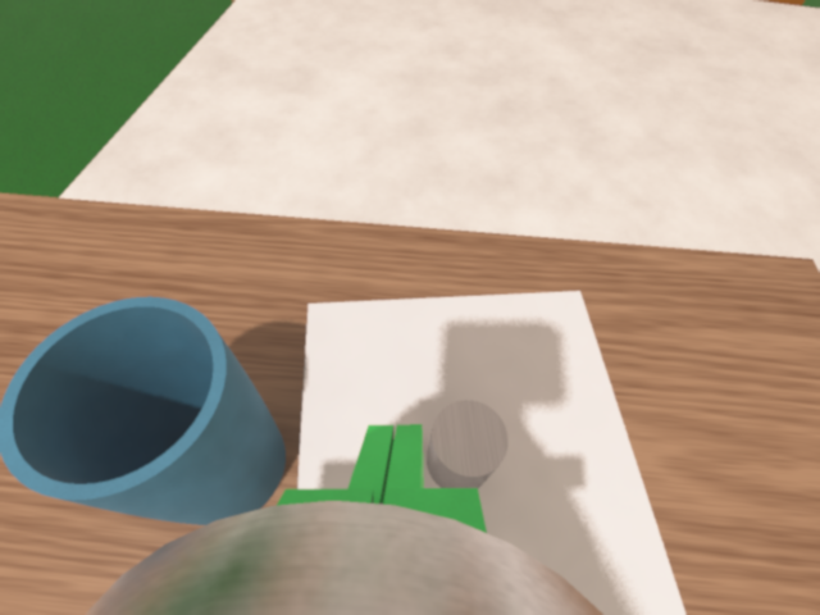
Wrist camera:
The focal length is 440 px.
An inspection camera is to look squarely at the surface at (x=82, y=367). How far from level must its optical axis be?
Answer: about 1°
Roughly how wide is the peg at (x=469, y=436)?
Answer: about 0.029 m
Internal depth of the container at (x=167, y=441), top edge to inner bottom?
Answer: about 0.110 m
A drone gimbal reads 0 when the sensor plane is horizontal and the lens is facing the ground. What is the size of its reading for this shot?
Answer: about 32°
